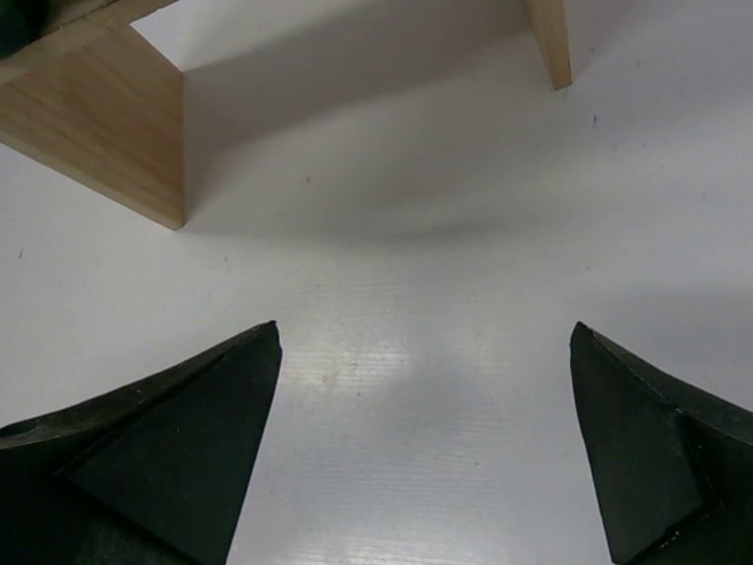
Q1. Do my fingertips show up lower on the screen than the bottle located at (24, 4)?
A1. yes

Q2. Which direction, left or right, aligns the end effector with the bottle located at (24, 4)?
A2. left

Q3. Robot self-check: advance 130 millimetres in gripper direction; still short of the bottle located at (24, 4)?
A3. yes

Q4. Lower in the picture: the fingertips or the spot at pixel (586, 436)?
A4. the spot at pixel (586, 436)

